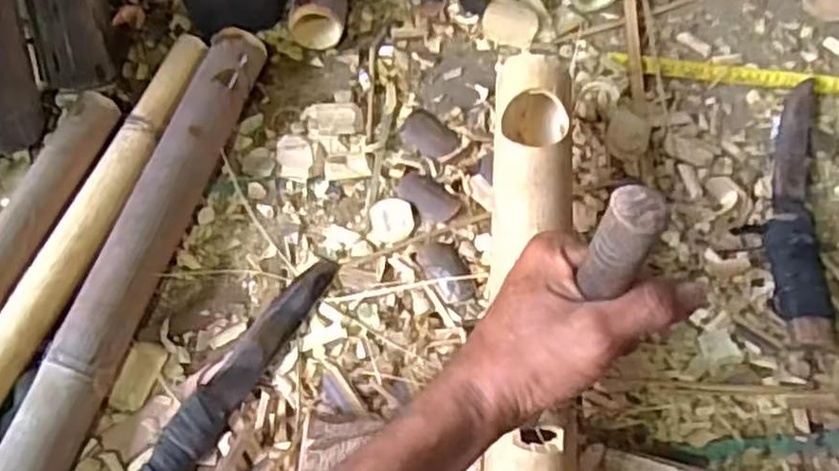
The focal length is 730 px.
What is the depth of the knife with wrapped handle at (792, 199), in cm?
69.1
